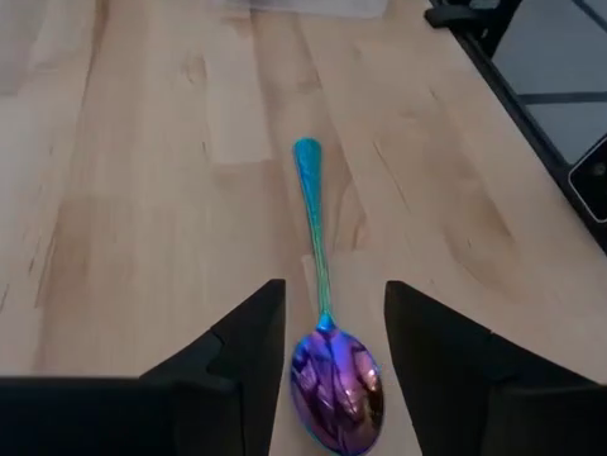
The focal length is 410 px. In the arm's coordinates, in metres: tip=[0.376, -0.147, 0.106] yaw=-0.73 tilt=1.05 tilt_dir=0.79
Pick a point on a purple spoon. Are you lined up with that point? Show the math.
Purple spoon: at (335, 385)
Spot straight below the gripper: (310, 402)
Gap right in the picture ≈ 0.010 m
Gap up in the picture ≈ 0.007 m
Picture right, in the arm's axes = (cos(yaw), sin(yaw)) = (cos(-0.73), sin(-0.73)) = (0.745, -0.667)
Picture up, in the arm's axes = (-sin(yaw), cos(yaw)) = (0.667, 0.745)
Move = gap right · picture right + gap up · picture up = 0.010 · (0.745, -0.667) + 0.007 · (0.667, 0.745) = (0.012, -0.001) m
New position = tip + move = (0.376, -0.147) + (0.012, -0.001) = (0.388, -0.148) m
Length of the move = √(0.012² + (-0.001)²) = 0.012 m
Lined up (within 0.02 m)? 0.012 < 0.02, so yes
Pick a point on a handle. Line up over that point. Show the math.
Handle: at (307, 146)
Spot straight below the gripper: (310, 402)
Gap right in the picture ≈ 0.001 m
Gap up in the picture ≈ 0.178 m
Picture right, in the arm's axes = (cos(yaw), sin(yaw)) = (cos(-0.73), sin(-0.73)) = (0.745, -0.667)
Picture up, in the arm's axes = (-sin(yaw), cos(yaw)) = (0.667, 0.745)
Move = gap right · picture right + gap up · picture up = 0.001 · (0.745, -0.667) + 0.178 · (0.667, 0.745) = (0.119, 0.132) m
New position = tip + move = (0.376, -0.147) + (0.119, 0.132) = (0.495, -0.015) m
Length of the move = √(0.119² + 0.132²) = 0.178 m
Lined up to begin with (within 0.02 m)? 0.178 ≥ 0.02, so no
